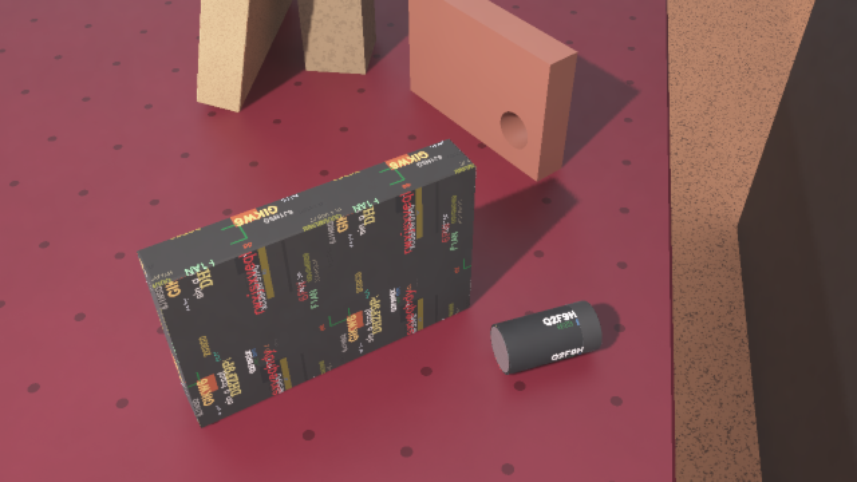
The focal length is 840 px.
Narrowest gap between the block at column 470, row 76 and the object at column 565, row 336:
11.7 cm
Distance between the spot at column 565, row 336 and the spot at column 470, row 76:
20.2 cm
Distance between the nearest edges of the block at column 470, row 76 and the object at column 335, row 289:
10.4 cm
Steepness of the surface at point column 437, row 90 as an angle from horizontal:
90°
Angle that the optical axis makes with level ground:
44°
